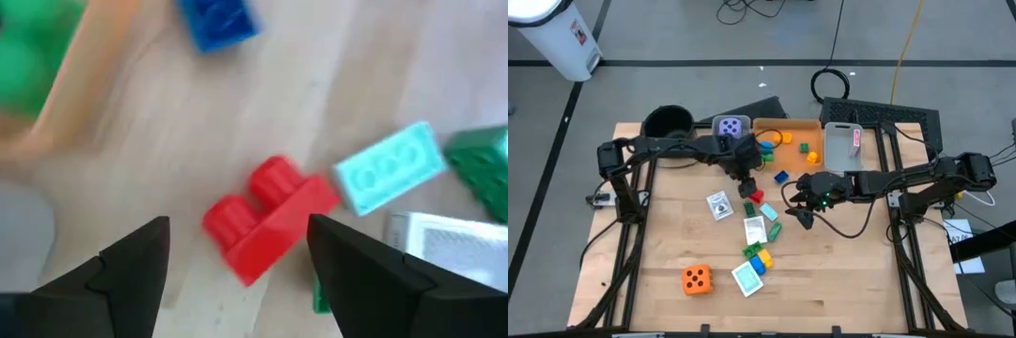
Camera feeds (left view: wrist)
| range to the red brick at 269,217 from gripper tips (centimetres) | 3.7 |
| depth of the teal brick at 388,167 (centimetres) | 17.6 |
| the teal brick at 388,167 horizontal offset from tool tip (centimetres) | right 9.2 |
